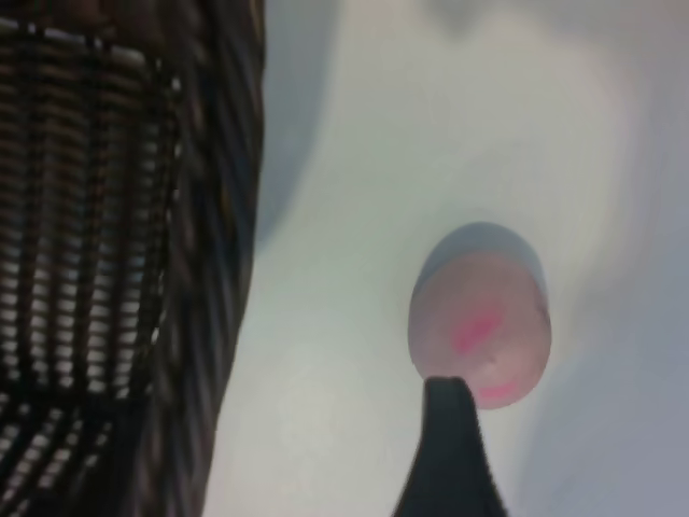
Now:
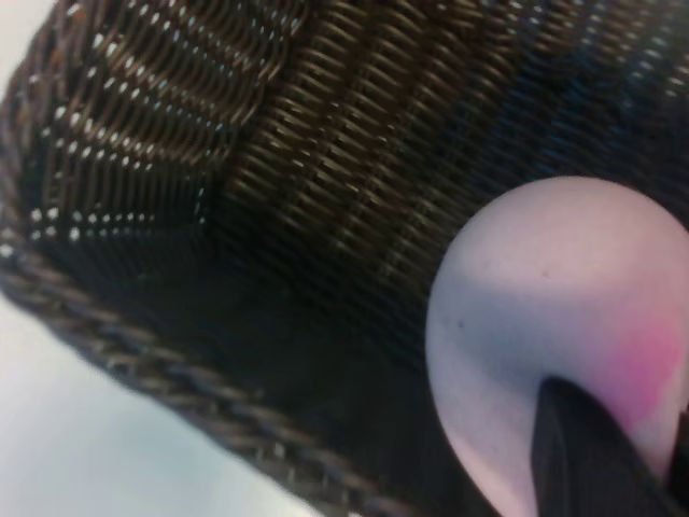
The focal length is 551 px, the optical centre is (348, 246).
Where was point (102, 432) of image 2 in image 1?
out of view
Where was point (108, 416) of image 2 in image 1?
out of view
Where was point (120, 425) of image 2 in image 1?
out of view
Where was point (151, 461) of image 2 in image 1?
out of view
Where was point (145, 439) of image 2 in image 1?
out of view
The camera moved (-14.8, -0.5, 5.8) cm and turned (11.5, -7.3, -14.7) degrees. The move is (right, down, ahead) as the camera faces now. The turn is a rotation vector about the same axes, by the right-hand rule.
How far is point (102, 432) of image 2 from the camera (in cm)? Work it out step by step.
Match in image 1: out of view, so can't triangulate
Depth ≈ 27.0 cm
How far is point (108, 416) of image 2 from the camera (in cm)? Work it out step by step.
Match in image 1: out of view, so can't triangulate
Depth ≈ 27.1 cm
